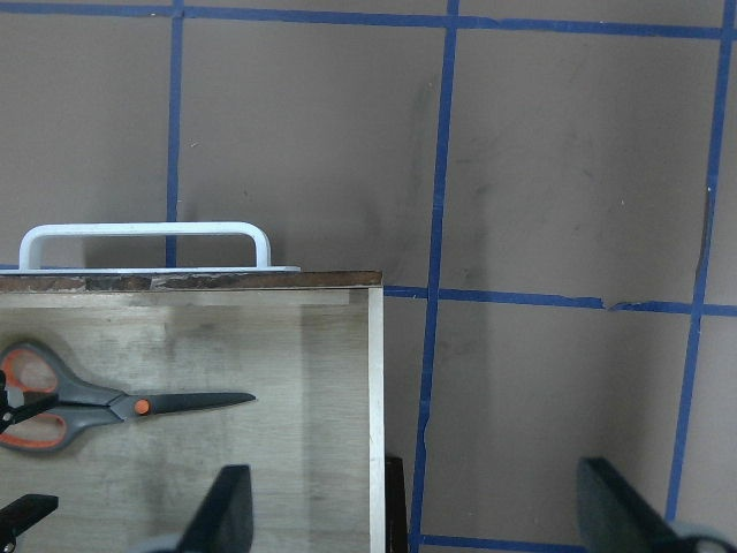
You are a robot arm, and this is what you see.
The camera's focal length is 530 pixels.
**Question:** Does the white bar handle seen at (31,247) appear on the right-hand side relative to the gripper? Return JSON.
**Answer:** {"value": false}

**Question:** Along the tool's pointing axis, how far past the tip is the white bar handle seen at (31,247) (m)? Return JSON.
**Answer:** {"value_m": 0.210}

